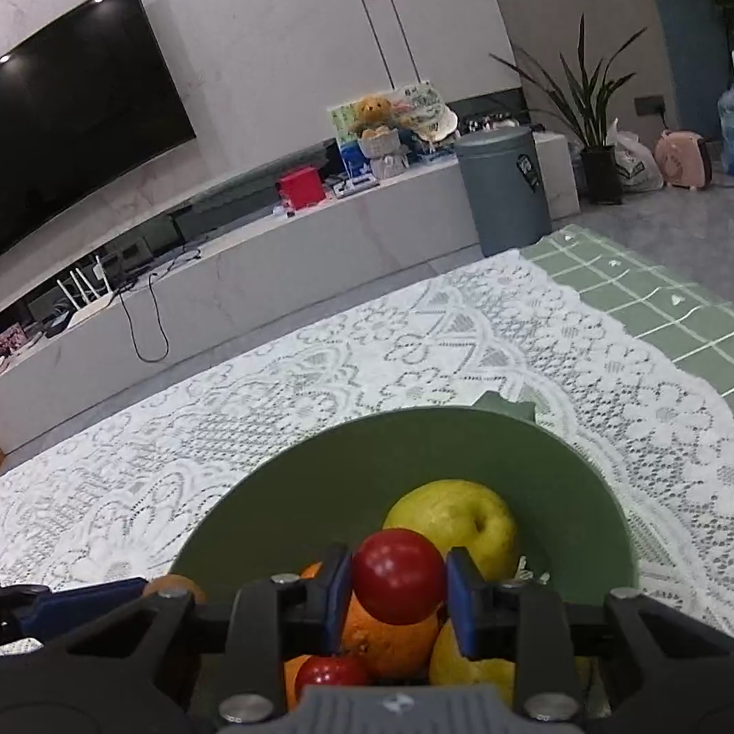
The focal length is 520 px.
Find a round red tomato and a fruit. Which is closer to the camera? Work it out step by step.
Round red tomato: pixel (398, 574), depth ≈ 13.3 cm
Fruit: pixel (448, 511), depth ≈ 21.8 cm
Depths: 13.3 < 21.8
Closer to the camera: round red tomato
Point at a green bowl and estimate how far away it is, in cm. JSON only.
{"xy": [329, 489], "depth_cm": 26.6}
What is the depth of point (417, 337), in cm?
48.5
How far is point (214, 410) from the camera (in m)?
0.497
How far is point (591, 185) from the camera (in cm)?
170.3
